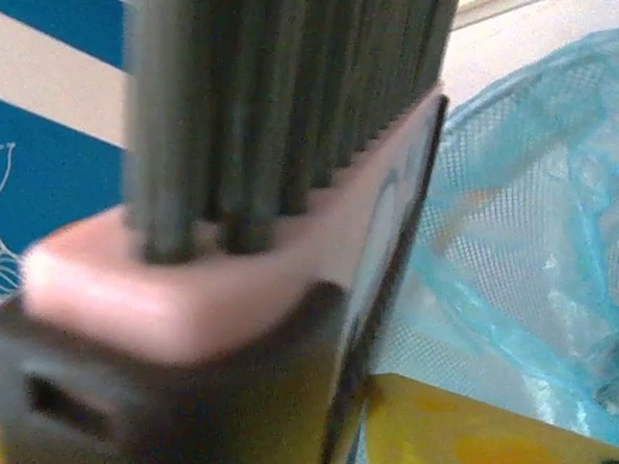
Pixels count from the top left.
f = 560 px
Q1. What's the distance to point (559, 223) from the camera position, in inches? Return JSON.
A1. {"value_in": 12.7}

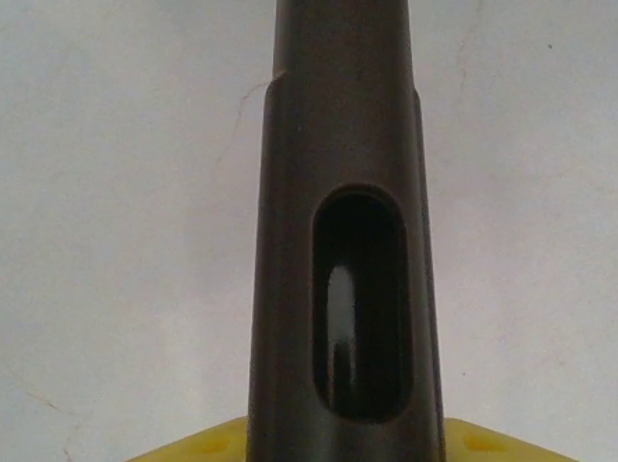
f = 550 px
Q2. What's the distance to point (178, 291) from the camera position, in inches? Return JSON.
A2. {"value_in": 15.0}

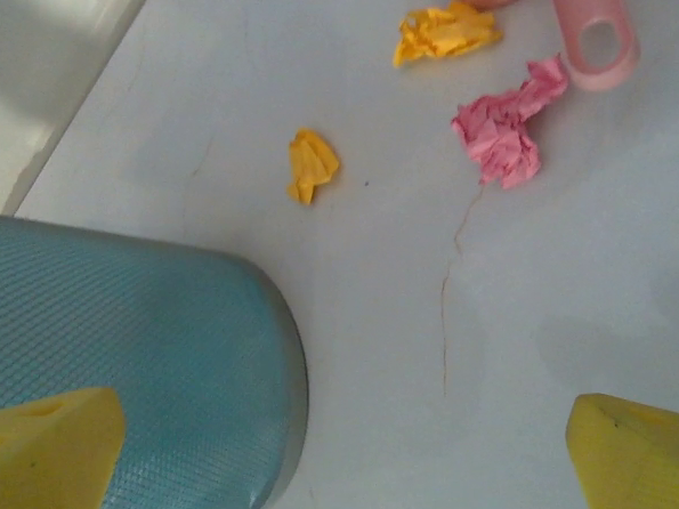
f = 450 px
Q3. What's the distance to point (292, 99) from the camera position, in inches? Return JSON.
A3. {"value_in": 13.1}

